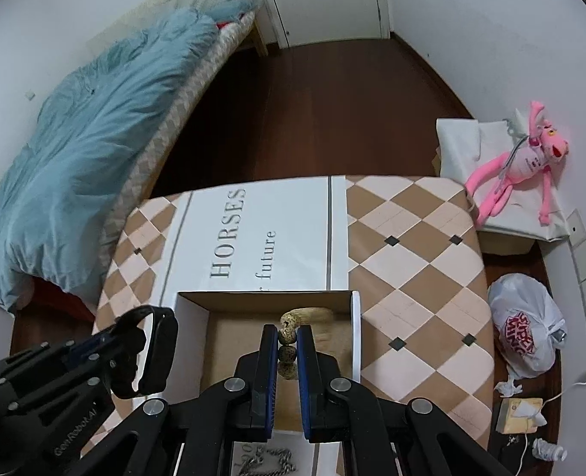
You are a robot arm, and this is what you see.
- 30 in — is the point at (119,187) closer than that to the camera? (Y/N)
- Y
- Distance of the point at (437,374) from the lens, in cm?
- 21.3 cm
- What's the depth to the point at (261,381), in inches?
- 3.0 in
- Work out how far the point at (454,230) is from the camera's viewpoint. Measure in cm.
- 28.7 cm
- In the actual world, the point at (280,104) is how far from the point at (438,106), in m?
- 0.828 m
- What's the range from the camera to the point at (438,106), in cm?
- 108.3 cm
